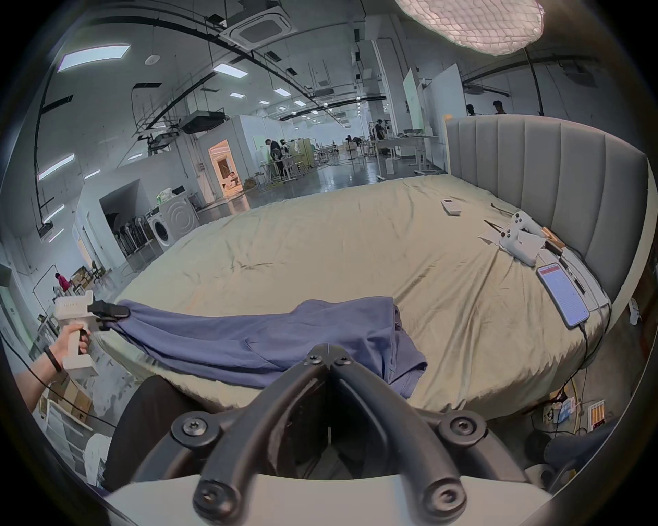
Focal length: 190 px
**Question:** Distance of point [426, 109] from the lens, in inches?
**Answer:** 109.4 in

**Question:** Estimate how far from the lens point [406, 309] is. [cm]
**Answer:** 30.4 cm

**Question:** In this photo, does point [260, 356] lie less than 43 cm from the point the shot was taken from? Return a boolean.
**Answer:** true

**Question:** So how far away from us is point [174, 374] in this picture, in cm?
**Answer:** 26.2 cm

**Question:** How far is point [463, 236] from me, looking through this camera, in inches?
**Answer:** 17.1 in

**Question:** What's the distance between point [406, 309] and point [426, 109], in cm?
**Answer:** 440.7 cm

